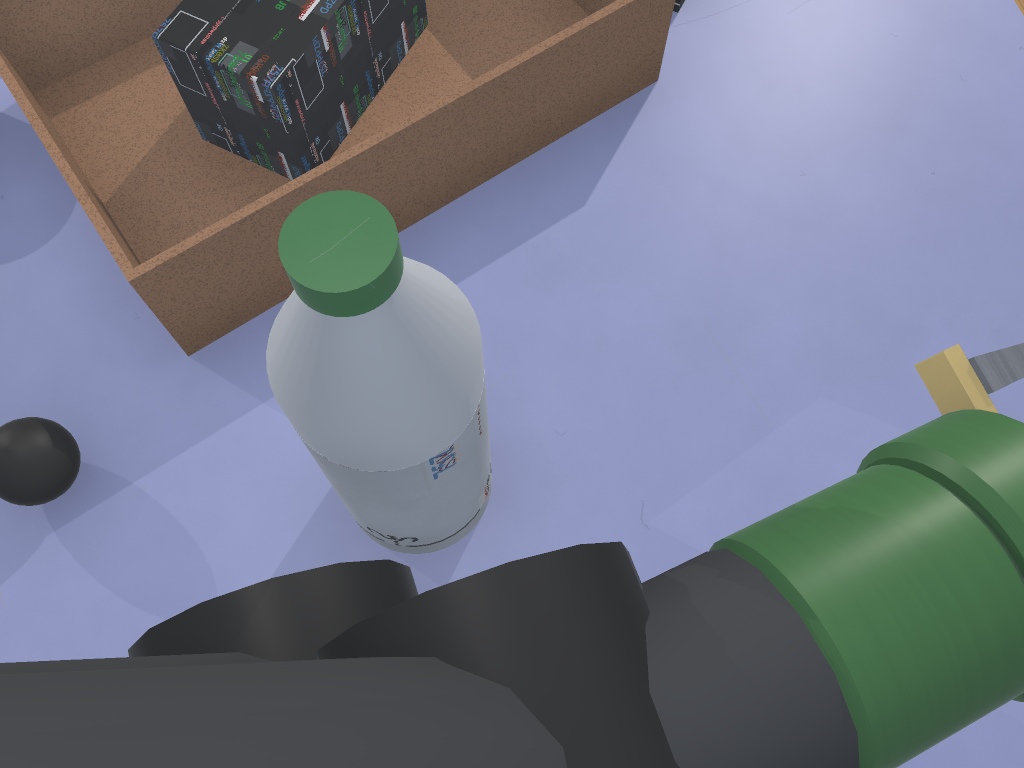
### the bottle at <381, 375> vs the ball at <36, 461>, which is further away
Looks like the ball.

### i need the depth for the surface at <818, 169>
49 cm, roughly.

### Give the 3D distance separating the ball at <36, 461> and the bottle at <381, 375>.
Roughly 22 cm.

